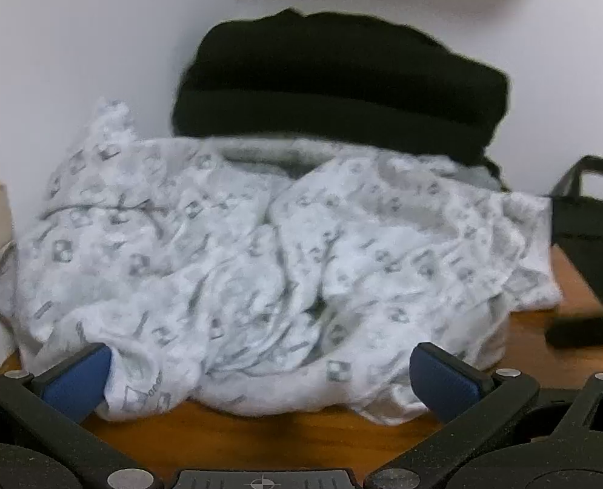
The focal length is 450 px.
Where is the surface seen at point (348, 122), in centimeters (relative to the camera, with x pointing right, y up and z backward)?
(4.5, 11.2, -40.8)

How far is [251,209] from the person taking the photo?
0.26m

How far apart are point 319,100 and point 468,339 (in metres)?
0.26

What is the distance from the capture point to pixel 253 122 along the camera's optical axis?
0.41 meters

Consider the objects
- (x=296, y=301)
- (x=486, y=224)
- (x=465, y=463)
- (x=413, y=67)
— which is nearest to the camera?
(x=465, y=463)

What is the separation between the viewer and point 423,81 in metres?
0.38

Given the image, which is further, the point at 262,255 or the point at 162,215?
the point at 262,255

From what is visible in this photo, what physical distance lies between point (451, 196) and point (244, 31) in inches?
9.70

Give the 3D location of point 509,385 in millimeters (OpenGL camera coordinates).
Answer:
(45, -30, -86)

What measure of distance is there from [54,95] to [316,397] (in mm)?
232

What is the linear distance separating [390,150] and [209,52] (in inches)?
7.55

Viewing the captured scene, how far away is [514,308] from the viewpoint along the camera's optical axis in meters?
0.28

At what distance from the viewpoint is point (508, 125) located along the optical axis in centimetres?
62.5

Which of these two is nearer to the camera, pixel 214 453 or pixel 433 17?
pixel 214 453

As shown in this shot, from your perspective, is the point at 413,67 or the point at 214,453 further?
the point at 413,67

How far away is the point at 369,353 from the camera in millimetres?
172

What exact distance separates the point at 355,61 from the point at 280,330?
27.8 cm

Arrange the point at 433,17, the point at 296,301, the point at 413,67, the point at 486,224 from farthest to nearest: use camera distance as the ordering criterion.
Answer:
1. the point at 433,17
2. the point at 413,67
3. the point at 486,224
4. the point at 296,301

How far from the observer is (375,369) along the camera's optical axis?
17.0 cm

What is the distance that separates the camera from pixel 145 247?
0.595 feet

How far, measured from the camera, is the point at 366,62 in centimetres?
38.4

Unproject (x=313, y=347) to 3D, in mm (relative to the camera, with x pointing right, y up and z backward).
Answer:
(6, -45, -197)

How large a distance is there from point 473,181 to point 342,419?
0.30 metres
